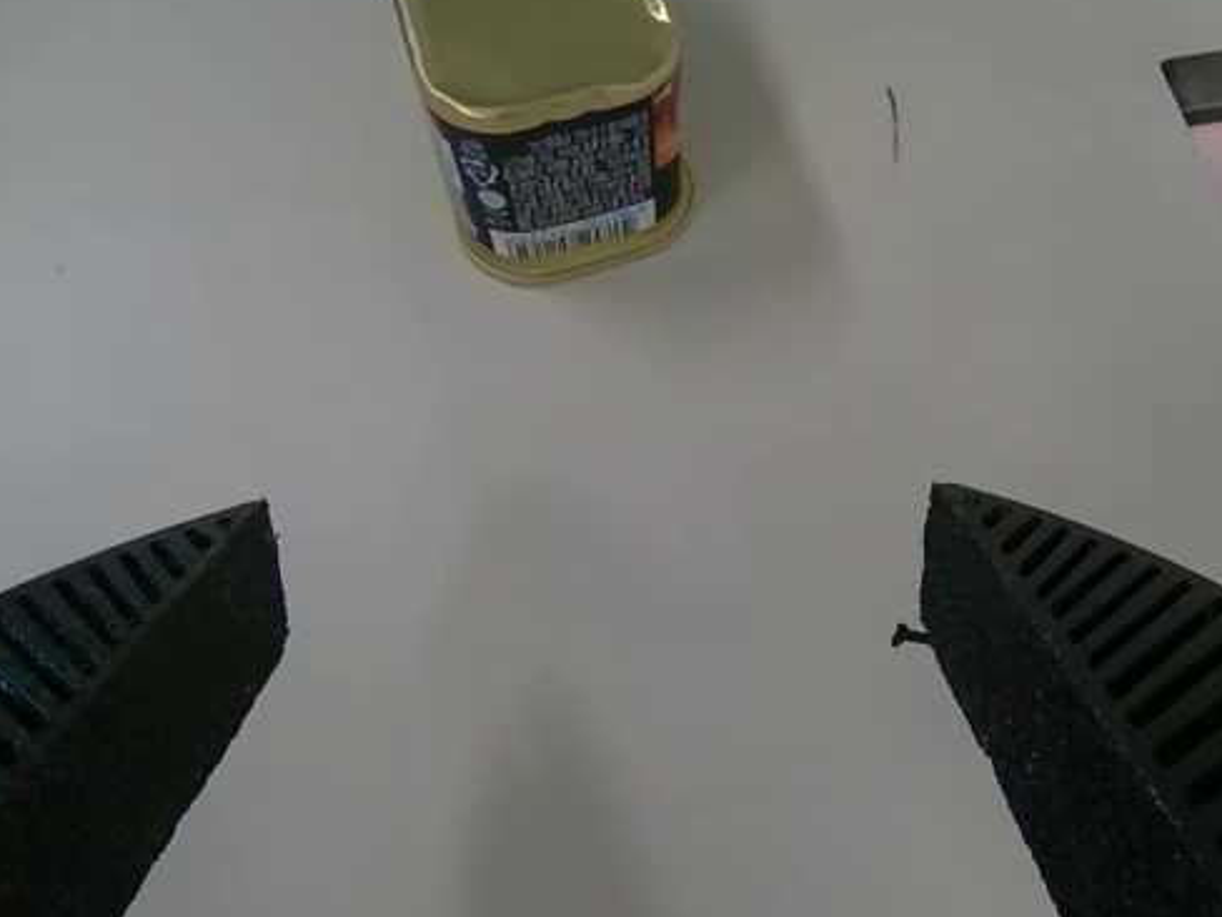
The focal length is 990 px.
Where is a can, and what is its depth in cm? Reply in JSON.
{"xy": [547, 73], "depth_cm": 18.7}
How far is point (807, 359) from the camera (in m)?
0.225
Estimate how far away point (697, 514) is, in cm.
21.3
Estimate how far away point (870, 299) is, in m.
0.230
